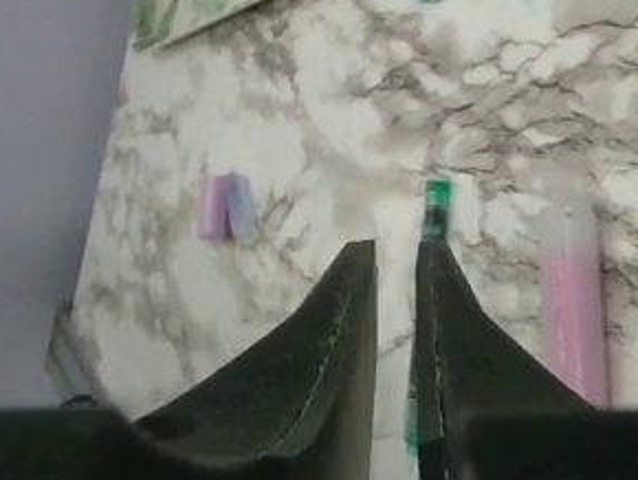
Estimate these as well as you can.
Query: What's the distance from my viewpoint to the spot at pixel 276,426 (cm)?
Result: Somewhere near 8 cm.
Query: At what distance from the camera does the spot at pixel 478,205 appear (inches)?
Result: The spot at pixel 478,205 sits about 14 in away.
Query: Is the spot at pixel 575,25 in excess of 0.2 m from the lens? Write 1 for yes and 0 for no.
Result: 1
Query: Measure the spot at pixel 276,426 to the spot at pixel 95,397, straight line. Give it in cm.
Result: approx 72 cm
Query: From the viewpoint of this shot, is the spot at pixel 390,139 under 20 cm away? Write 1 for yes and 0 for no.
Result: 0
